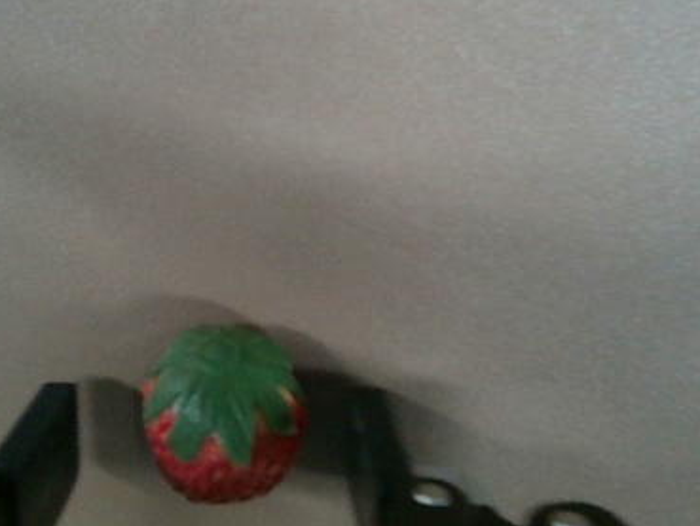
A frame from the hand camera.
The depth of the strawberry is 128 mm.
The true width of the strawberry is 29 mm.
